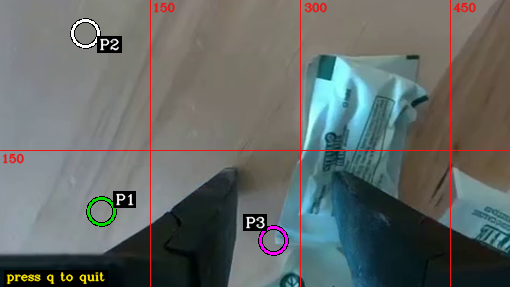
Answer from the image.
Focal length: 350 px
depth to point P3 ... 4 inches
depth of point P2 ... 4 inches
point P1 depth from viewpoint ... 4 inches
